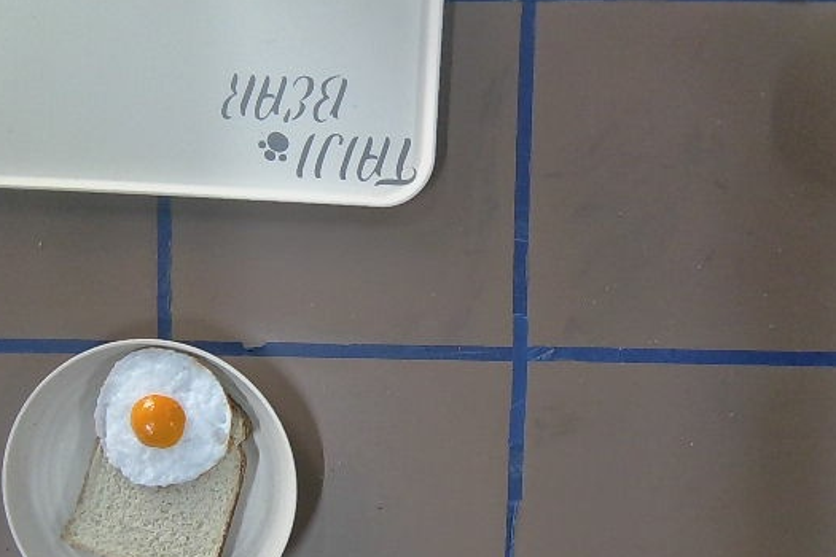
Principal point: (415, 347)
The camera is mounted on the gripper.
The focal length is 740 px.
**Question:** Suppose the camera sits at the origin with axes x right, y down, z forward. Where, in centimeters, is the egg?
**Answer:** (-16.5, 4.4, 48.3)

**Question:** Please provide the camera-relative position of the bread as an (x, y, z) triple in centimeters, using the convention x right, y down, z forward.
**Answer:** (-17.0, 12.8, 50.6)

